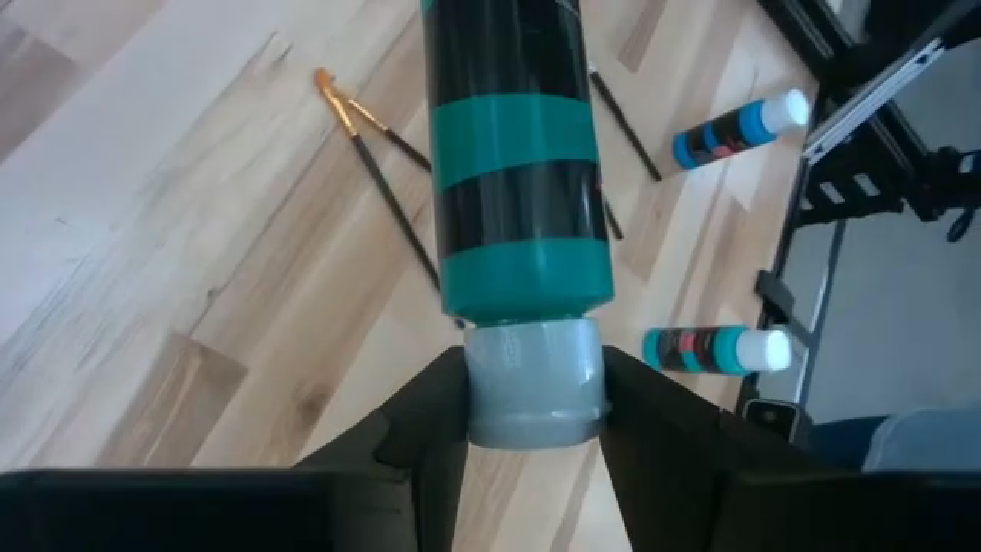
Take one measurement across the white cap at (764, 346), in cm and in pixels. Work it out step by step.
Real span ≈ 2.5 cm
Opposite edges: (764, 330), (764, 370)
Apparent span = 370 − 330 = 40 px
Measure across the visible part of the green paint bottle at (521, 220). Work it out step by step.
Real span ≈ 3.0 cm
Opposite edges: (438, 228), (603, 213)
Apparent span = √((603 − 438)² + (228 − 213)²) = 166 px
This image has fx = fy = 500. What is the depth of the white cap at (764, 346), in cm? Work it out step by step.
Distance = focal length × real span ÷ apparent span = 500 × 2.5 ÷ 40 = 31.2 cm
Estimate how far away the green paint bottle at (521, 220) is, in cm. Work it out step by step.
Distance = focal length × real span ÷ apparent span = 500 × 3.0 ÷ 166 = 9.0 cm
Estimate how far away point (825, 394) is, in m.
1.974
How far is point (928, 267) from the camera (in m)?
2.566
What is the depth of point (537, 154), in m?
0.086
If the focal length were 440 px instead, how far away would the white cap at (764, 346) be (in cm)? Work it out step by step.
Distance = focal length × real span ÷ apparent span = 440 × 2.5 ÷ 40 = 27.5 cm
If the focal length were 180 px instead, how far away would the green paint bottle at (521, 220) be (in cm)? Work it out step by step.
Distance = focal length × real span ÷ apparent span = 180 × 3.0 ÷ 166 = 3.3 cm
